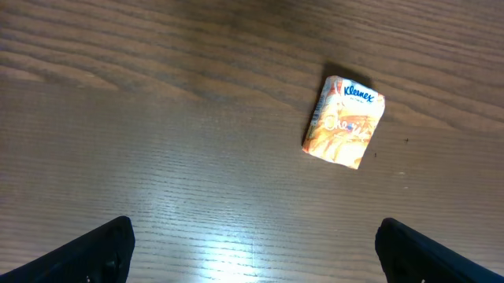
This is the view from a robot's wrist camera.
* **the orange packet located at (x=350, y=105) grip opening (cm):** 5.6
